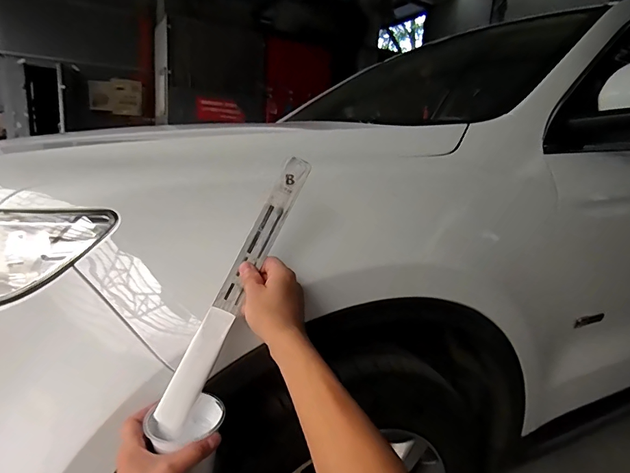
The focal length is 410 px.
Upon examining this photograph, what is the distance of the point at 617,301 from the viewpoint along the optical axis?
97.7 centimetres

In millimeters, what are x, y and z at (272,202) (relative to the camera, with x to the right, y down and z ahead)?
(-52, -42, 497)

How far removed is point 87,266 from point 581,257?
96.5 cm

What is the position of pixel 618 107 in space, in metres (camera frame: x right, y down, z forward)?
(0.645, -0.274, 0.861)

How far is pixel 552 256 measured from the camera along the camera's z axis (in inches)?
34.71

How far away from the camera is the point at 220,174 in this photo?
706 millimetres

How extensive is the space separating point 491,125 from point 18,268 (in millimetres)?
861

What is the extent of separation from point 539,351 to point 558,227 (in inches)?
10.70

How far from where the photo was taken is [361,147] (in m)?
0.751

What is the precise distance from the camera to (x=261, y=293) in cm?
43.6

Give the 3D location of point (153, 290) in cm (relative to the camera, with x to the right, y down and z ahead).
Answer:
(-22.9, 7.7, 57.7)

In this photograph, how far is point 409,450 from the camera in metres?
0.768

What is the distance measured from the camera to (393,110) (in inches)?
63.82

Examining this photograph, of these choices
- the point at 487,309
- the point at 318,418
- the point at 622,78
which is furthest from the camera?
the point at 622,78

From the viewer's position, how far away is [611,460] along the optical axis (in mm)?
1427

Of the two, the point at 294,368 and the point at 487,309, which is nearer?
the point at 294,368

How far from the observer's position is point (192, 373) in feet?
1.537

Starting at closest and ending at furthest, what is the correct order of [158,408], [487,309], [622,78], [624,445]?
[158,408], [487,309], [622,78], [624,445]

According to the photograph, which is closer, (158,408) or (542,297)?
(158,408)

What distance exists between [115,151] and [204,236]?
8.49 inches

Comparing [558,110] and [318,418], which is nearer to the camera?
[318,418]

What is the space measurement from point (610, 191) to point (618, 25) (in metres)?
0.458

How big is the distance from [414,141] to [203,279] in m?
0.475
